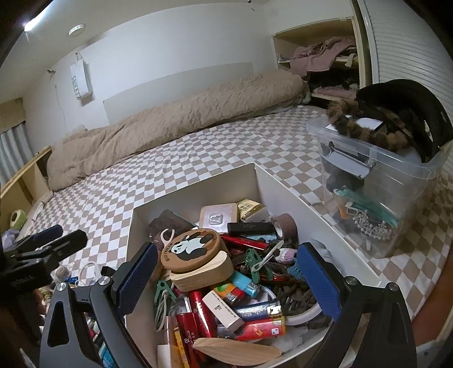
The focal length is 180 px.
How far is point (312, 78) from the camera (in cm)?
94.9
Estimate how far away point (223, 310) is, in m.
0.161
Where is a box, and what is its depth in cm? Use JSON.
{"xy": [249, 180], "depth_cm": 35.8}
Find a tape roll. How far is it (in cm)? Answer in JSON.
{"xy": [285, 226], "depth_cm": 26.4}
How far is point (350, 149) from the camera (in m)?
0.204
